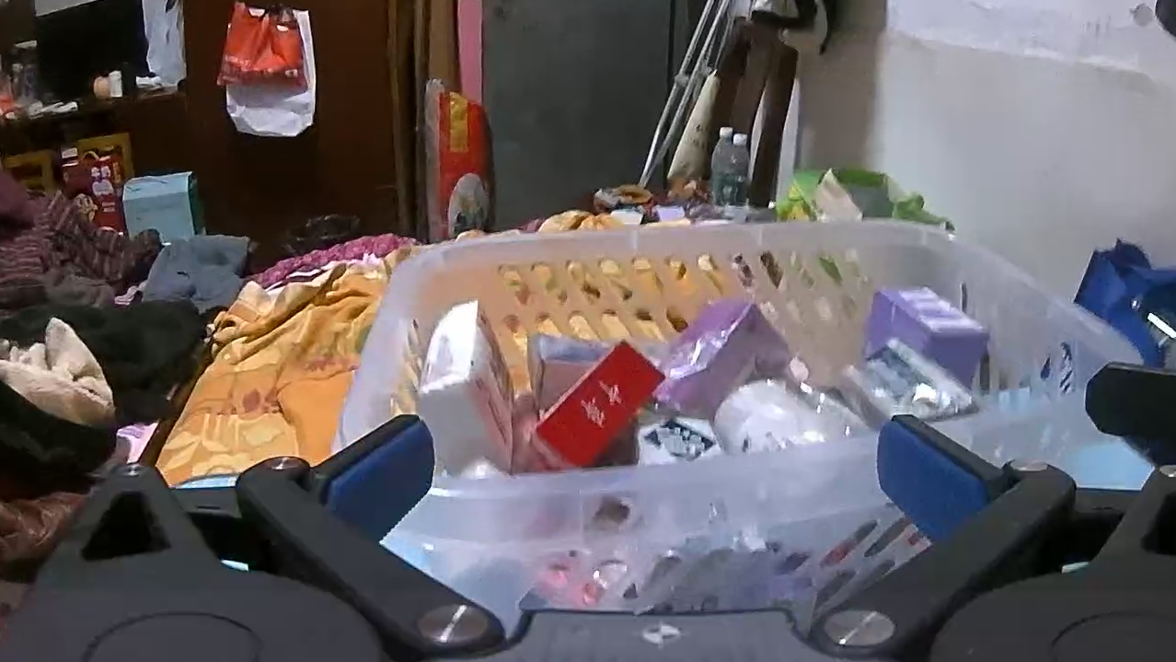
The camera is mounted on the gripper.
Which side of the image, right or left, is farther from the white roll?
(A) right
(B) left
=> (B) left
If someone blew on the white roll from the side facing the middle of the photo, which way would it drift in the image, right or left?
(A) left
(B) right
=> (B) right
